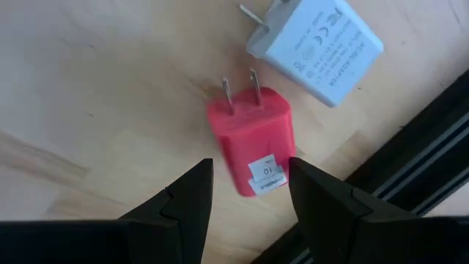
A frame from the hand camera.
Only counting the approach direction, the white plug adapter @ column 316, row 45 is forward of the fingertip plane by 6 mm.
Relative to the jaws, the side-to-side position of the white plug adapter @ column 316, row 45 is 23 mm right.
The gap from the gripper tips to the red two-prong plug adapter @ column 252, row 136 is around 20 mm.
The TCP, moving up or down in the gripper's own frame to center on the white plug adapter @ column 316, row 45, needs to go 54 mm up.
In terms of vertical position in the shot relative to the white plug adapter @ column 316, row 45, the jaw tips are further down.
